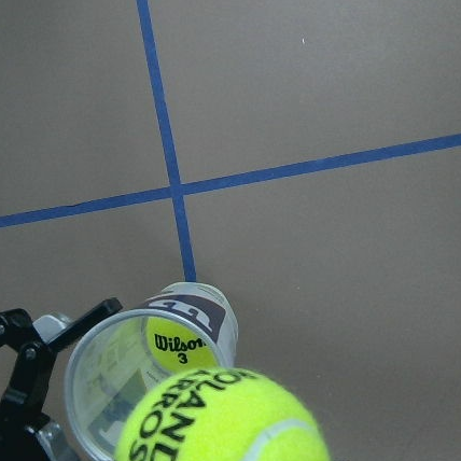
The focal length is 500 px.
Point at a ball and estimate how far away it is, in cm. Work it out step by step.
Position in the image: (208, 419)
Endpoints: (127, 420), (315, 420)
Size in pixels = 315 - 127 = 188 px
Physical size ≈ 6.2 cm
Distance from the camera = focal length × physical size / size in pixels = 500 × 6.2 / 188 = 16.5 cm
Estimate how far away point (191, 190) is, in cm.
43.9
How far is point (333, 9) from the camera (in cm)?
43.1
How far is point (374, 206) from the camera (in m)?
0.42
